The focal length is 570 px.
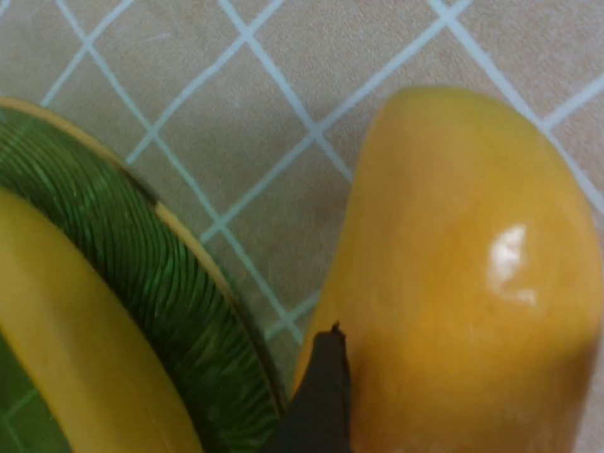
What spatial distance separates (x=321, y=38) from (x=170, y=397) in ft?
0.421

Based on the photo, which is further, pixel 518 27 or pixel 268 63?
pixel 268 63

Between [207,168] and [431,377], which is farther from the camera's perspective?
[207,168]

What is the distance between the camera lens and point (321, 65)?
17.8cm

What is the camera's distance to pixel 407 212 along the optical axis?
0.405 feet

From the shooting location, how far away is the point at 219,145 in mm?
195

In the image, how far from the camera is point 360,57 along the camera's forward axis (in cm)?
17.3

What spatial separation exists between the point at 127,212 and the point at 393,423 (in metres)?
0.120

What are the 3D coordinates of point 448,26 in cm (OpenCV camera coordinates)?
(4.1, -5.6, 16.2)

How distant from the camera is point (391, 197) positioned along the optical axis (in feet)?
0.420

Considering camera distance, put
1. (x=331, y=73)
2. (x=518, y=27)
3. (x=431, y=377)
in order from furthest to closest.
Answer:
(x=331, y=73)
(x=518, y=27)
(x=431, y=377)

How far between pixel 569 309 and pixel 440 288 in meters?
0.028

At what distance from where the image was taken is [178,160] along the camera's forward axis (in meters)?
0.202

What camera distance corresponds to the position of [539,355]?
118 mm

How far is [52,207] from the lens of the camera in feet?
0.681

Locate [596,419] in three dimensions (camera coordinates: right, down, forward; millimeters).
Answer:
(80, 53, 158)

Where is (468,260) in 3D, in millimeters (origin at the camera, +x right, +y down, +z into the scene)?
(33, 7, 115)

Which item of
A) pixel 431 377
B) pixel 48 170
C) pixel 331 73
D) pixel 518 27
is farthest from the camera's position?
pixel 48 170

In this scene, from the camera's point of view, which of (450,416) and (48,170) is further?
(48,170)

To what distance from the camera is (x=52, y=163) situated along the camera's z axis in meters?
0.195

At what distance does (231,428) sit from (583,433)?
0.361 ft

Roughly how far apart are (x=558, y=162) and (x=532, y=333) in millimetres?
39

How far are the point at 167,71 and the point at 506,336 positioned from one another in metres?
0.144
